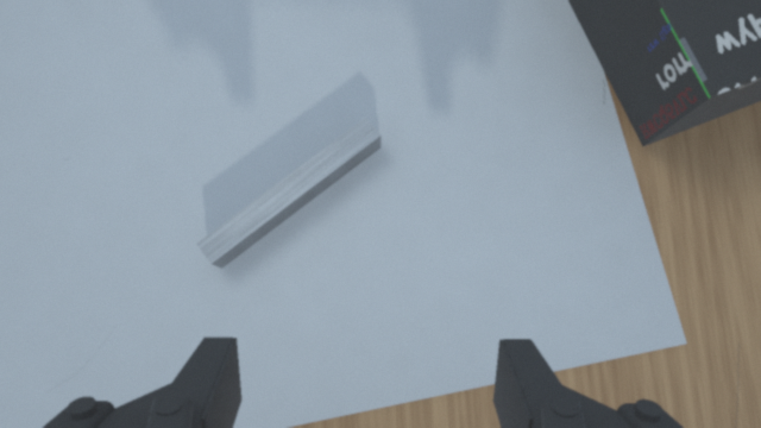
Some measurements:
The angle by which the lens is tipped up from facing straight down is 12 degrees.
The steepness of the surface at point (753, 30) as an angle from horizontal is 0 degrees.
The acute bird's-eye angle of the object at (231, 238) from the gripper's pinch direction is 39 degrees.
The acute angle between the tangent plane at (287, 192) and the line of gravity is 90 degrees.
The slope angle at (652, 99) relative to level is 90 degrees.
